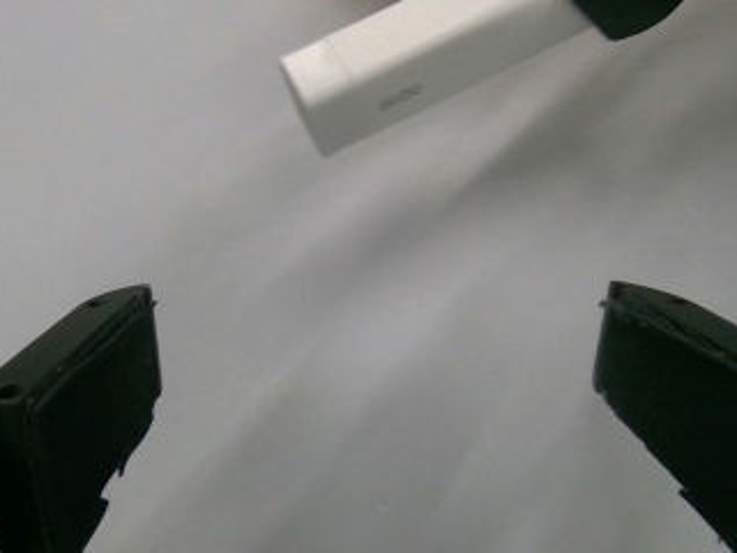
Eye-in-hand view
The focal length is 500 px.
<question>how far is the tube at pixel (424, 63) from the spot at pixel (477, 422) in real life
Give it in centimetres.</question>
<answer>8.7cm.</answer>
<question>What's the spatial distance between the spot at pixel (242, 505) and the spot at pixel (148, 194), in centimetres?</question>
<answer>10.9cm.</answer>
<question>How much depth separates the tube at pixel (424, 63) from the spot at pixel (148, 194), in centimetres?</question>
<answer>5.9cm.</answer>
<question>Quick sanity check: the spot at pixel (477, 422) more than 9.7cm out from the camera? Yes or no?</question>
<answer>Yes.</answer>
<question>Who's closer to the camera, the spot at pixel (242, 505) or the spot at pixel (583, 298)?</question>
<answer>The spot at pixel (242, 505).</answer>
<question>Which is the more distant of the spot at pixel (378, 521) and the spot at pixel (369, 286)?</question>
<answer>The spot at pixel (369, 286).</answer>
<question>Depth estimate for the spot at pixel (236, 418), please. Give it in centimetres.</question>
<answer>12.9cm.</answer>
